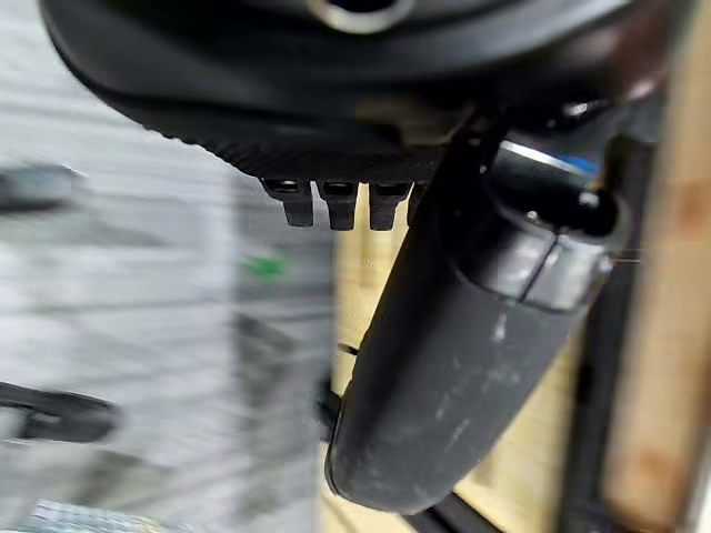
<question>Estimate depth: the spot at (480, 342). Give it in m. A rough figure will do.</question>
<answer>0.05m</answer>
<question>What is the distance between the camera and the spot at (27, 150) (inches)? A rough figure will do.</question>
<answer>19in</answer>
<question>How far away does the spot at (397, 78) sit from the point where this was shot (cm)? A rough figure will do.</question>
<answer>4cm</answer>
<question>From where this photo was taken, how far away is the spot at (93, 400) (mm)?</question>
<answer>549mm</answer>
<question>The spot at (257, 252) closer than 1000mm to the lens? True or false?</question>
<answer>true</answer>
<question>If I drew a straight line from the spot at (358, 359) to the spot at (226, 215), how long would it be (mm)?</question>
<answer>644mm</answer>
